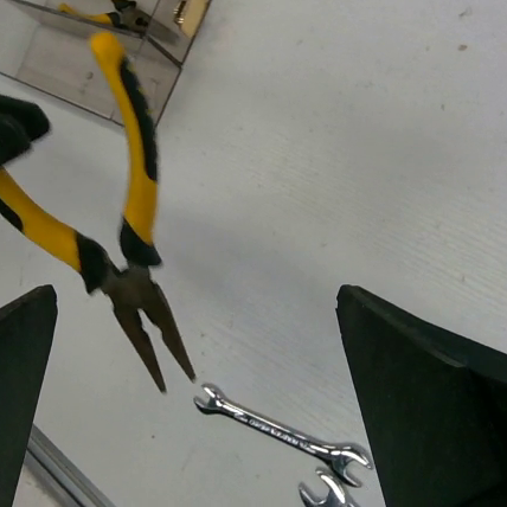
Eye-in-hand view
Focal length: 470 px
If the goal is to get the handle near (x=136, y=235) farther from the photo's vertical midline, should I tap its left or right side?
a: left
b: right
b
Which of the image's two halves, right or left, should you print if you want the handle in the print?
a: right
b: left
b
